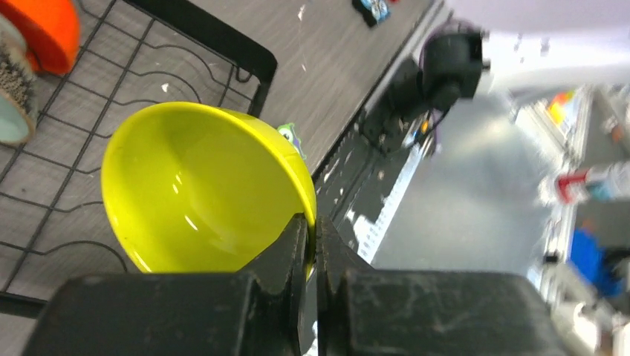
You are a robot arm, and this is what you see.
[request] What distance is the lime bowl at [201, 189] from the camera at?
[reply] 195 millimetres, roughly.
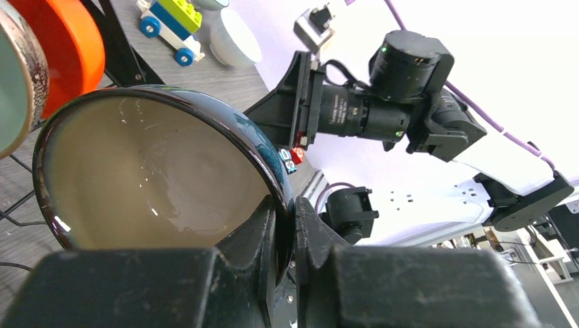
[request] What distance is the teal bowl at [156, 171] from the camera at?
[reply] 170 millimetres, roughly.
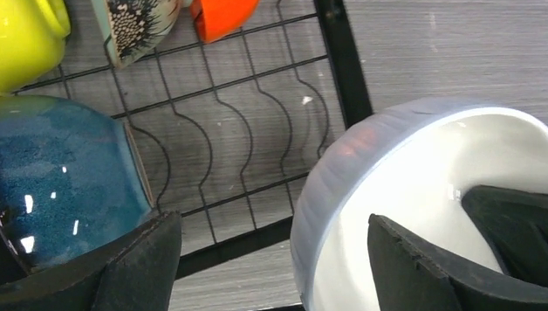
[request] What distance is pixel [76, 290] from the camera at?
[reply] 74 millimetres, roughly.
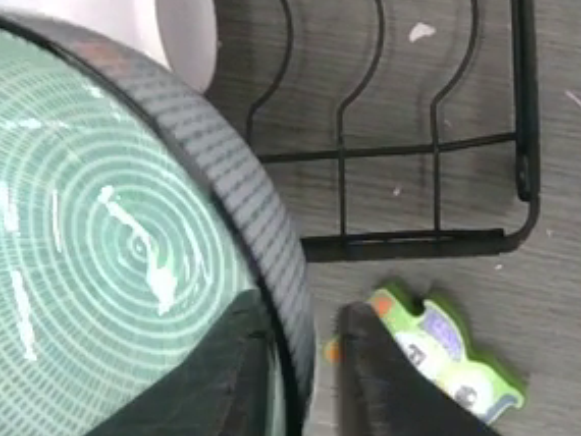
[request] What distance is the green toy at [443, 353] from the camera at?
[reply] 332 millimetres, roughly.
